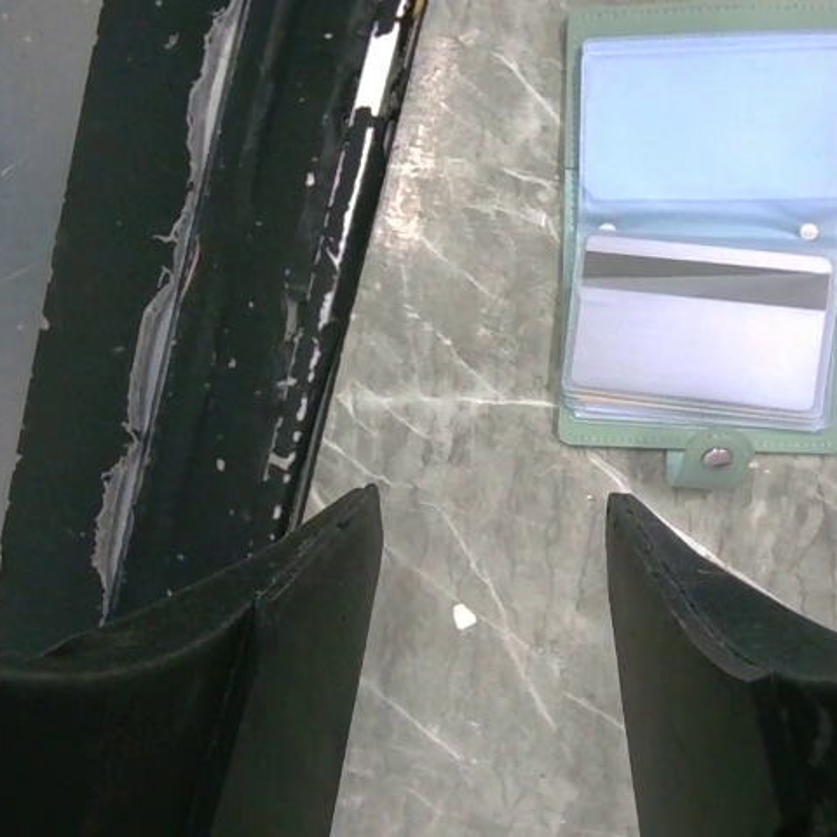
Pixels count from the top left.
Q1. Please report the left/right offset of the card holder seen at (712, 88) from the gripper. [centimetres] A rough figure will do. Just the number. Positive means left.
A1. -7

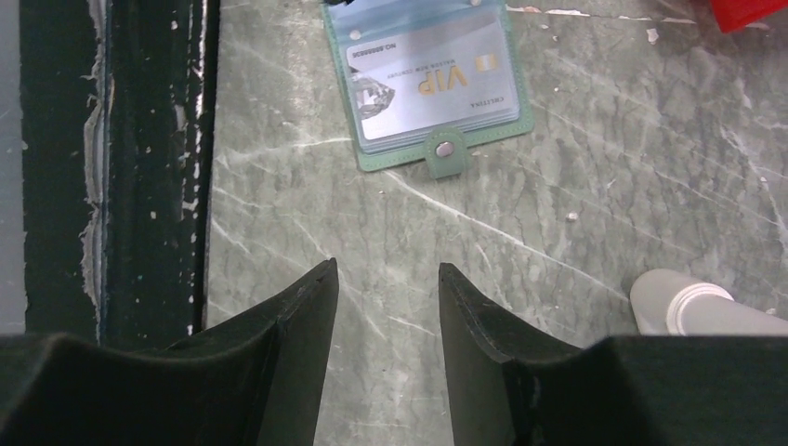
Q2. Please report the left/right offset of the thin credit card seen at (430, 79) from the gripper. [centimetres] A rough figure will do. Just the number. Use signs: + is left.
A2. -2

